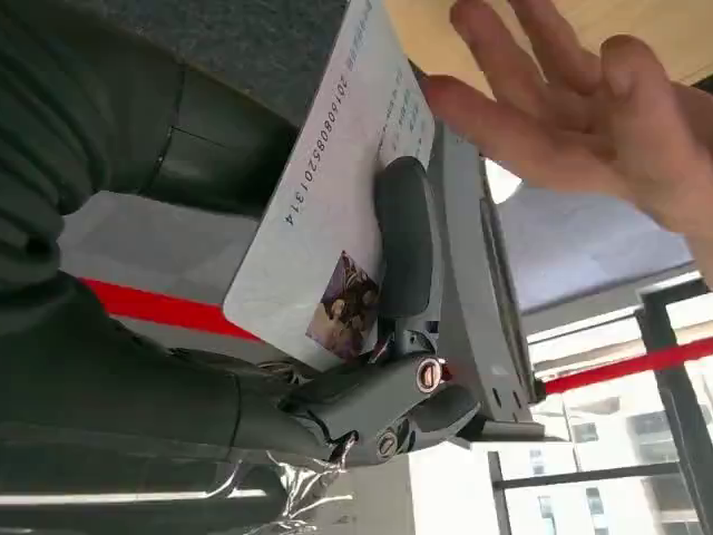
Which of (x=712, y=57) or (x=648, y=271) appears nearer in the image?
(x=712, y=57)

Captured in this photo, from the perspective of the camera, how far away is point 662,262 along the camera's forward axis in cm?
276.3

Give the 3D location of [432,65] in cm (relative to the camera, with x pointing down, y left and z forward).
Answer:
(-19.3, -7.3, 45.5)

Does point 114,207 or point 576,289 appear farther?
point 576,289

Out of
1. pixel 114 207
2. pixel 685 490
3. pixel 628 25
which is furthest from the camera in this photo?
pixel 685 490

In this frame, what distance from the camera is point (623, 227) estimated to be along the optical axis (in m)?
2.36

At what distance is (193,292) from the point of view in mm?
2772

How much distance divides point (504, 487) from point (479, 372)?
2.67m

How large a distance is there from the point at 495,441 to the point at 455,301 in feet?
1.22

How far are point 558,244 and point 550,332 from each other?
113.6 centimetres

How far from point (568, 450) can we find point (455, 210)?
2.51 m

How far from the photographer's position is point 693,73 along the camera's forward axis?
1.537 feet

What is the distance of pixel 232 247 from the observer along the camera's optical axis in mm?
2354

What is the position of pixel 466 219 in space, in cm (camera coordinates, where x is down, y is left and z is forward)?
(-14.6, -33.3, 143.5)

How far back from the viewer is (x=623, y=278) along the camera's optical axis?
2948 mm

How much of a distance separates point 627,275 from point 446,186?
2.13 m

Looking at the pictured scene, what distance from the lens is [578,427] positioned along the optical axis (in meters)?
3.14

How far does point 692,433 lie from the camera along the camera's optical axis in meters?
2.62

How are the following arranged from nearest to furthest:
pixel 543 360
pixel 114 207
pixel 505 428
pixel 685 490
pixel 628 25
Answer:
pixel 628 25 → pixel 505 428 → pixel 114 207 → pixel 685 490 → pixel 543 360

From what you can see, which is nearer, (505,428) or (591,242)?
(505,428)

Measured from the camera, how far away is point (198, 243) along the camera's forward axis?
7.585 ft

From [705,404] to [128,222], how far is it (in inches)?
128.11

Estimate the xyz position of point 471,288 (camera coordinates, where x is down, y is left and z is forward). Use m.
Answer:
(0.057, -0.319, 1.310)
